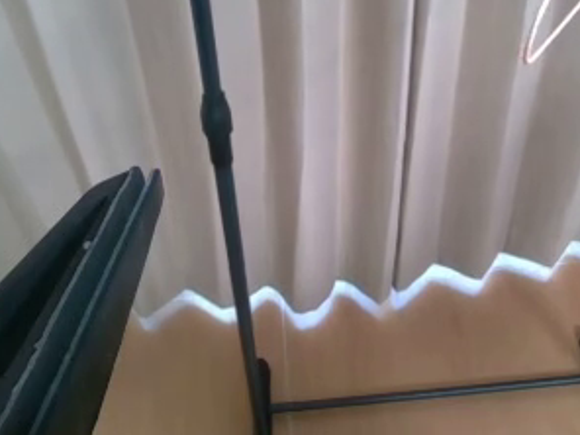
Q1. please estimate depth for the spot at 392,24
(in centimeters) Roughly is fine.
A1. 104 cm

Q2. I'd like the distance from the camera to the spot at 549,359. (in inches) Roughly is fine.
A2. 55 in

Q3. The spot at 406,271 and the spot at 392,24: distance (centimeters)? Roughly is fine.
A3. 65 cm

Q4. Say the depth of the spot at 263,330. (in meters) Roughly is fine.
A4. 1.51 m

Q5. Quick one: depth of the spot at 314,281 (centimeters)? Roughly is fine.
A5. 150 cm

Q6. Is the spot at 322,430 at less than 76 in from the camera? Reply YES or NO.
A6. YES

